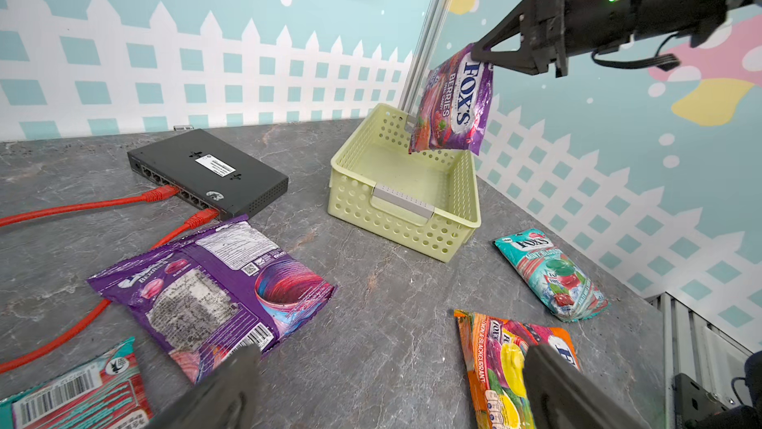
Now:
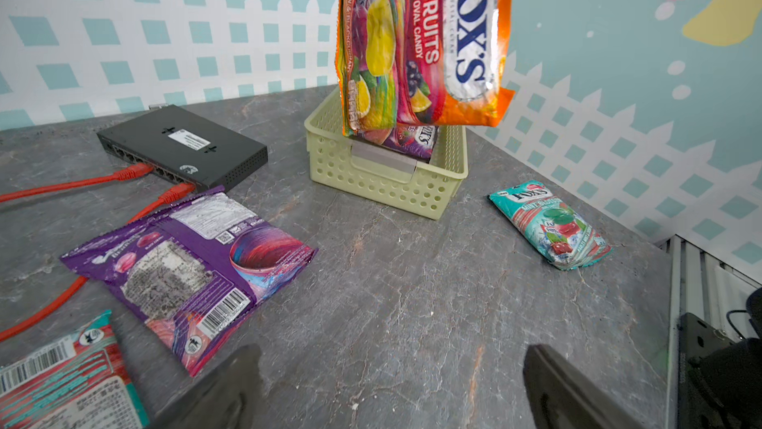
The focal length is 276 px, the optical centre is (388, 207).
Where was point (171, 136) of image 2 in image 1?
[198, 160]
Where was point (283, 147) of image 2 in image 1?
[301, 178]
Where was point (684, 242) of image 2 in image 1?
[673, 300]
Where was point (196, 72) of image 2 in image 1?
[222, 98]
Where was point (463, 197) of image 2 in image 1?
[470, 241]
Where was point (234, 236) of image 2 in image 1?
[258, 268]
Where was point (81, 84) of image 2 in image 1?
[113, 101]
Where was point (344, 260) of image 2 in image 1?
[360, 298]
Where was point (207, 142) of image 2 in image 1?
[232, 169]
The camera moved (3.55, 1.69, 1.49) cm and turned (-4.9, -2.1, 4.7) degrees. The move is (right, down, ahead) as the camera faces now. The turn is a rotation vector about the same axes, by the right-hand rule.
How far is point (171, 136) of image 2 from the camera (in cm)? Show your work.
In image 1: (198, 160)
Lens distortion: small
Without the rotation = (198, 160) rotated by (4.9, 2.1, -4.7) degrees = (206, 152)
Disparity in x = 206 - 171 = 35 px
Pixels from centre = 206 - 388 = -182 px
Depth = (focal length * move right - pixels from centre * move ahead) / disparity = (276 * 3.55 - (-182) * 1.49) / 35 = (979.8 - (-271.18)) / 35 = 1250.98 / 35 = 35.7 cm
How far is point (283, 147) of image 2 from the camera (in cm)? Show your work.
In image 1: (301, 178)
Lens distortion: small
Without the rotation = (301, 178) rotated by (4.9, 2.1, -4.7) degrees = (308, 161)
Disparity in x = 308 - 283 = 25 px
Pixels from centre = 308 - 388 = -80 px
Depth = (focal length * move right - pixels from centre * move ahead) / disparity = (276 * 3.55 - (-80) * 1.49) / 25 = (979.8 - (-119.2)) / 25 = 1099 / 25 = 44.0 cm
